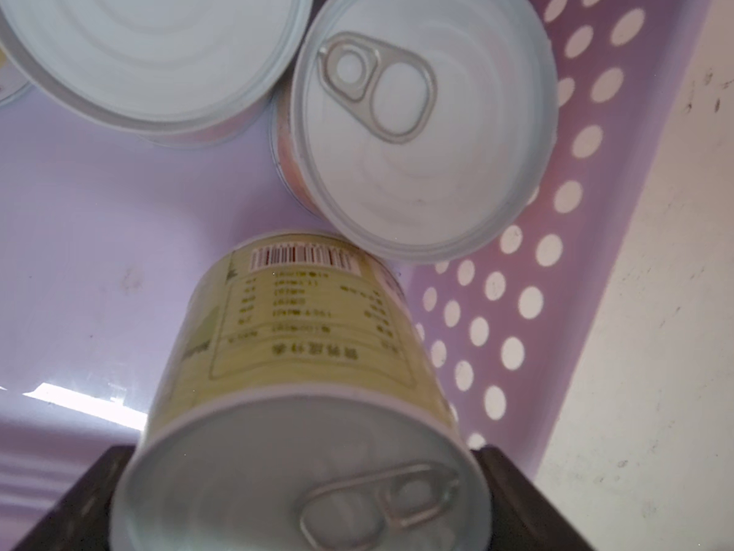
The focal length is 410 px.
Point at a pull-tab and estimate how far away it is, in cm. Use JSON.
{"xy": [370, 50], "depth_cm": 10.5}
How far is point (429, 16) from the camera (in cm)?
10.6
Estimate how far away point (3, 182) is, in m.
0.147
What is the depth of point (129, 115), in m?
0.096
